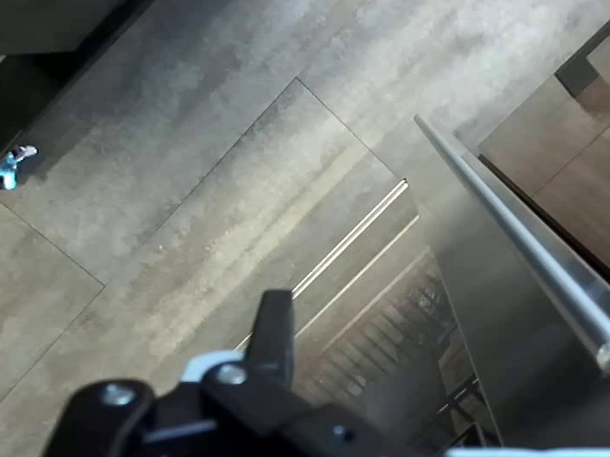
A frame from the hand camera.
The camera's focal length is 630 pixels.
Check which of the spot at x=248, y=357 and the black stand leg at pixel x=21, y=107 is farther from the camera.
(A) the spot at x=248, y=357
(B) the black stand leg at pixel x=21, y=107
Answer: B
What distance is there between the black stand leg at pixel x=21, y=107 and the spot at x=375, y=451?
(A) 1.78 m
(B) 0.84 m
Answer: B
Of the spot at x=3, y=356 and the spot at x=375, y=451, which has the smaller depth?
(A) the spot at x=3, y=356
(B) the spot at x=375, y=451
Answer: B
